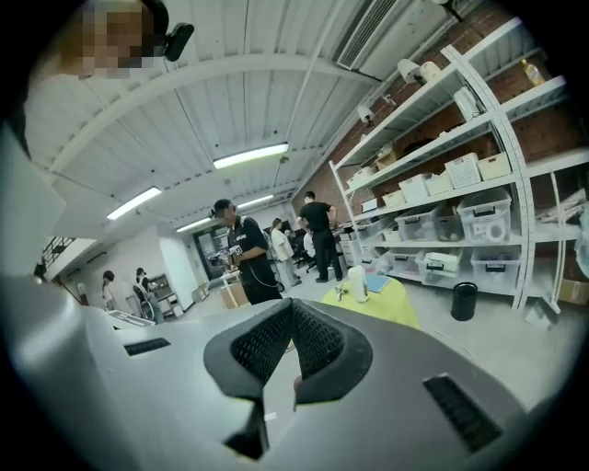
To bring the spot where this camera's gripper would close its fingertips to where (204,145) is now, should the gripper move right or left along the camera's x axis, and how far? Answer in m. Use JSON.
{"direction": "left", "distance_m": 1.423}

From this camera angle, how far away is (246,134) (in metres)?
1.95

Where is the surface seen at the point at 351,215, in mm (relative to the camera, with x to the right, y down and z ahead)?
(890, -273, 2070)

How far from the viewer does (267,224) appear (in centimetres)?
557.2

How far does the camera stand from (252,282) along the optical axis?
4.038 ft

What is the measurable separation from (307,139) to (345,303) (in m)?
3.13

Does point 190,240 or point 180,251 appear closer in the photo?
point 180,251

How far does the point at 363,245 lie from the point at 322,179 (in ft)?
7.57

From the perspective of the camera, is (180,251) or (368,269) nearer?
(368,269)

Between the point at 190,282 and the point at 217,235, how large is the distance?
7.174 ft

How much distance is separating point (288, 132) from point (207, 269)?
19.761ft

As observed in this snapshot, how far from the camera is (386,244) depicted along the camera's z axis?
1619mm

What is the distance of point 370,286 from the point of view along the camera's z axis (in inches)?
30.70

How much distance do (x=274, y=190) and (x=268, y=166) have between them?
5.514 feet

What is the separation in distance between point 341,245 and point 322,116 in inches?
99.85

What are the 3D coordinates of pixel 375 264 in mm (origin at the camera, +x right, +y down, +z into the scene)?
(1093, 422, 1702)

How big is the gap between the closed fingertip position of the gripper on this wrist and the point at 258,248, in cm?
114.3

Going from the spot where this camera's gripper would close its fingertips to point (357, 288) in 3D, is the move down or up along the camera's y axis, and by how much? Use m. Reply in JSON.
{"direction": "down", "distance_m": 0.248}

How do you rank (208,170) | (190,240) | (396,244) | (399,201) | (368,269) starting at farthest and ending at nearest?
(190,240), (208,170), (368,269), (396,244), (399,201)

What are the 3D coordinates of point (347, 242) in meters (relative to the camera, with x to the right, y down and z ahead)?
(1.052, 0.181, 2.634)

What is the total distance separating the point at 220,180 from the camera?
10.154 ft

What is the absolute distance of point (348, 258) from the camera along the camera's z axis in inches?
108.76

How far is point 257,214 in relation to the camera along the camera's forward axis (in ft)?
18.17

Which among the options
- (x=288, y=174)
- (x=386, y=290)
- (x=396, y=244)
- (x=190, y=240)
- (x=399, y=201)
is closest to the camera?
(x=386, y=290)

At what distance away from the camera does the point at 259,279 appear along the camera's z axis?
1.23m

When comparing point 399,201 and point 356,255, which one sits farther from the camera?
point 356,255

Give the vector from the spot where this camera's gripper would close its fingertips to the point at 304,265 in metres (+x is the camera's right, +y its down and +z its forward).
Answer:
(0.326, 0.954, 4.165)
